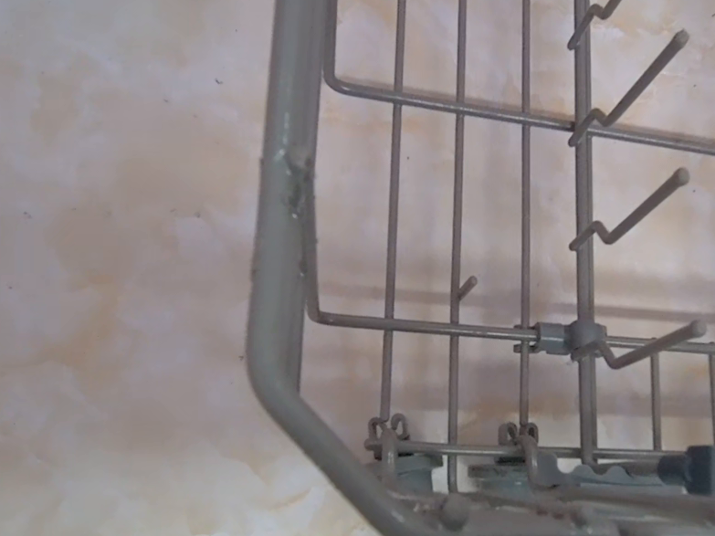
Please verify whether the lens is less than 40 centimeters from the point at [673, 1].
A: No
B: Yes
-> B
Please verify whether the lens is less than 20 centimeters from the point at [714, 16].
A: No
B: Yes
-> A
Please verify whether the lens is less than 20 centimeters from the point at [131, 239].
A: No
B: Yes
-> A
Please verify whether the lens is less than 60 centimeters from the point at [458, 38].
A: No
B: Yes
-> B
